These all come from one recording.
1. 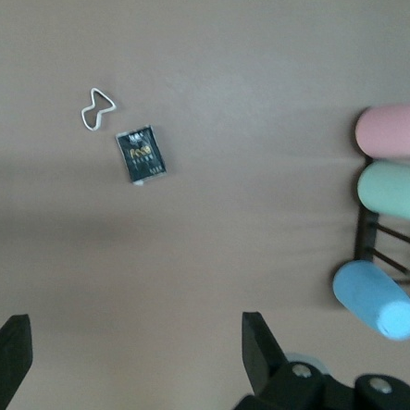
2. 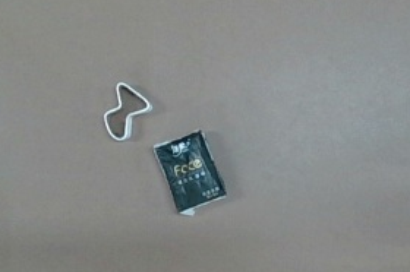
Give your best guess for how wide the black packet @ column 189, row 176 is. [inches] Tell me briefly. The true width of the black packet @ column 189, row 176 is 2.1 inches.
